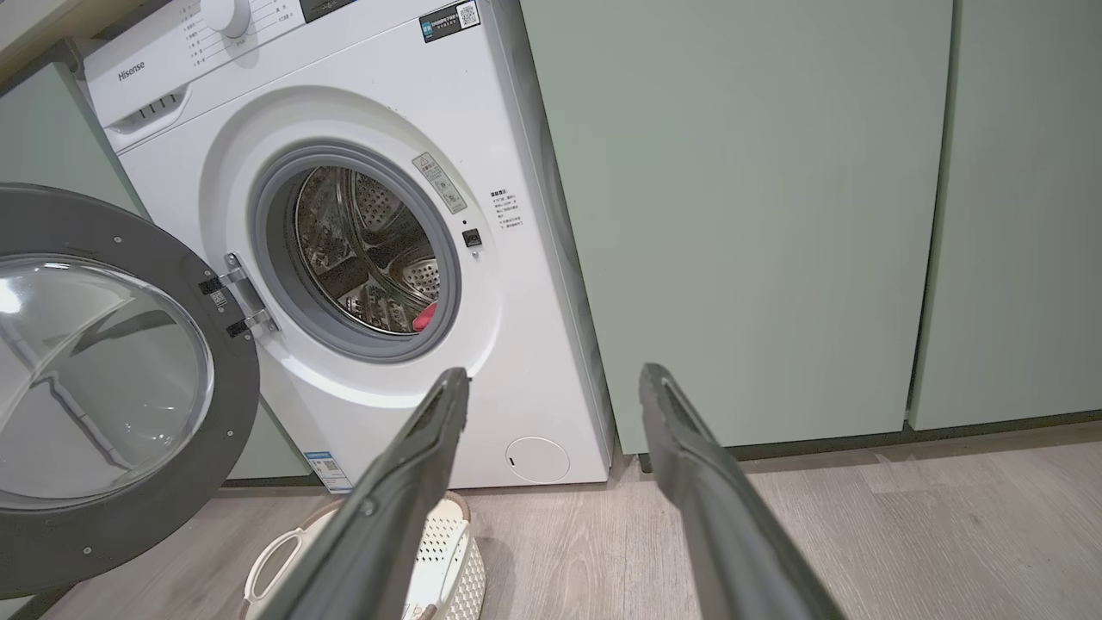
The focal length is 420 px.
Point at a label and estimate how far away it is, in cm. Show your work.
Position in the image: (426, 164)
Edge pixels: (419, 155), (461, 209)
Size in pixels = √((461 - 419)² + (209 - 155)²) = 68 px
Actual size ≈ 8.6 cm
Distance = focal length × actual size / size in pixels = 420 × 8.6 / 68 = 53.1 cm
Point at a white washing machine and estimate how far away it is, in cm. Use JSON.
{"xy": [327, 126], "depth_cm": 54.3}
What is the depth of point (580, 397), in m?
0.663
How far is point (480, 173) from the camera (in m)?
0.525
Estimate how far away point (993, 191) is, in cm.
46.1
